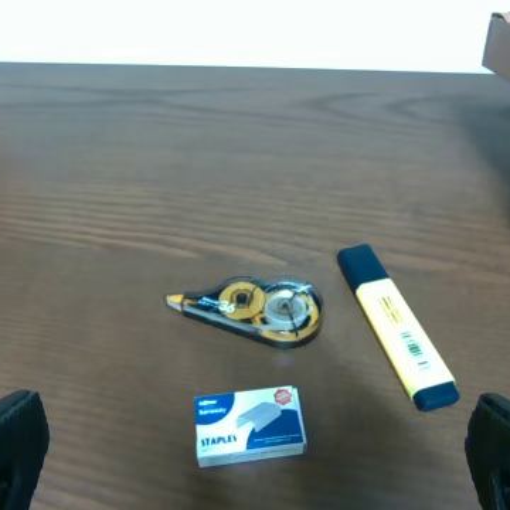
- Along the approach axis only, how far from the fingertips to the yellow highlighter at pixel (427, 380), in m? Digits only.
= 0.115
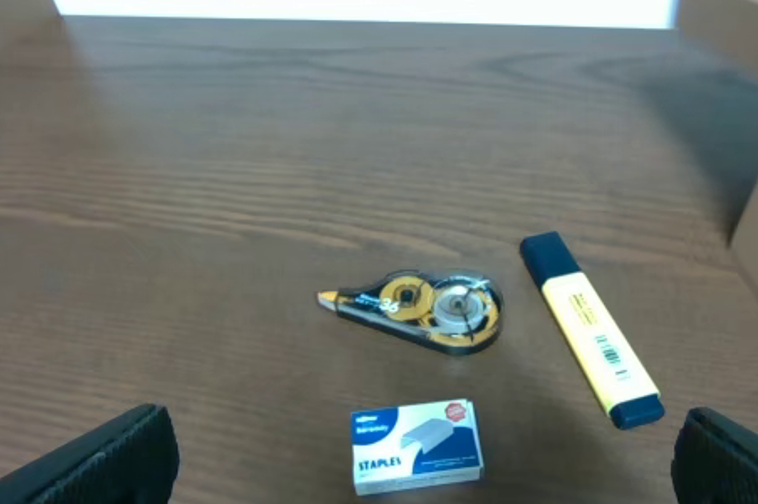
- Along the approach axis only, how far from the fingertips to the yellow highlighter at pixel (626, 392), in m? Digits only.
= 0.116
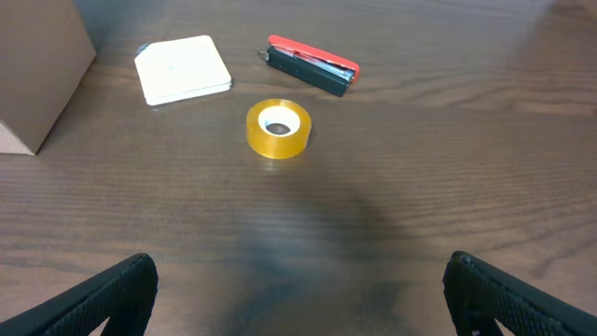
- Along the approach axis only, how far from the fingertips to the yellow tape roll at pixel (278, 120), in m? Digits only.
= 0.191
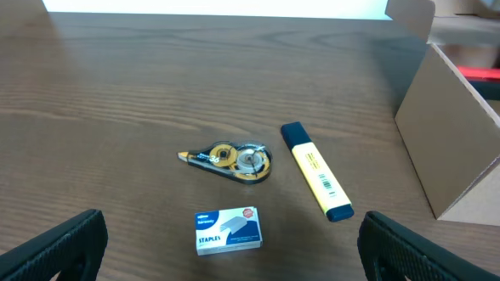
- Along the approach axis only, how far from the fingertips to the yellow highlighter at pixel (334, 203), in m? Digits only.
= 0.116
